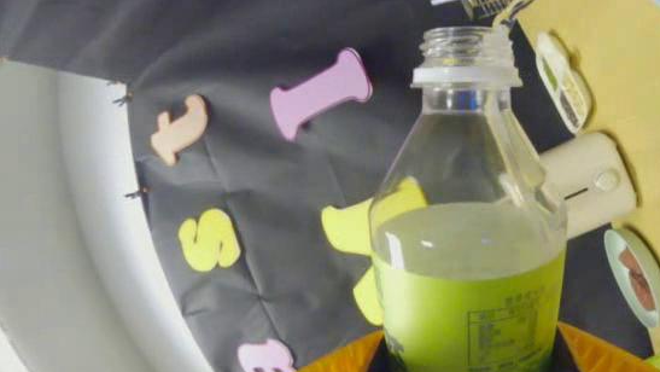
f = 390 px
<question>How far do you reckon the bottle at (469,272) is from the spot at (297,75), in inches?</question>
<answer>37.4</answer>
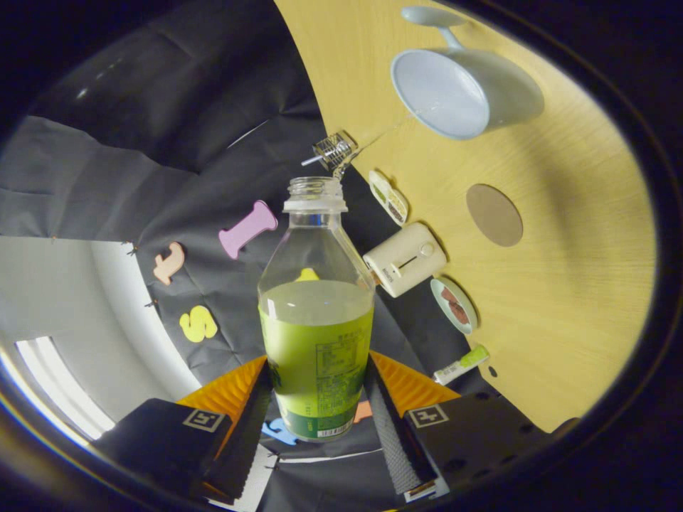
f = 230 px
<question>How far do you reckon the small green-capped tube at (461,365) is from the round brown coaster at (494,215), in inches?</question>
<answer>19.1</answer>
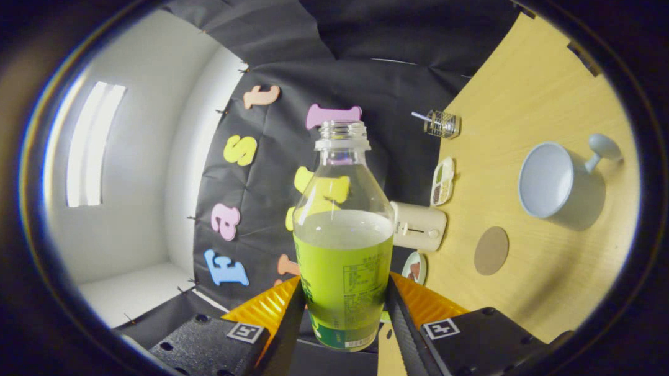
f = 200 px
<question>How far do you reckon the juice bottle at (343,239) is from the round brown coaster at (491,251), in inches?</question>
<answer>14.5</answer>
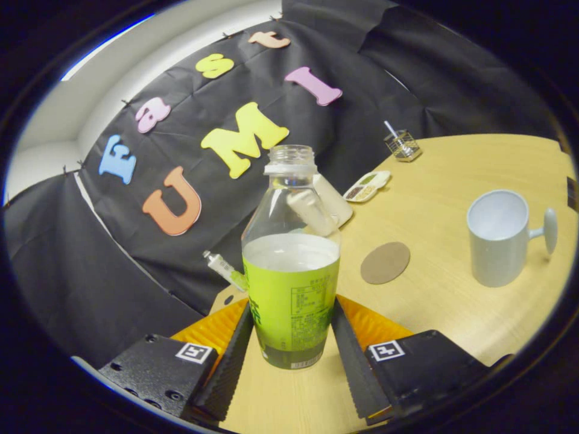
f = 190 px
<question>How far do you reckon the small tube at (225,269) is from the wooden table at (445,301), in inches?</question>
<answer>23.2</answer>
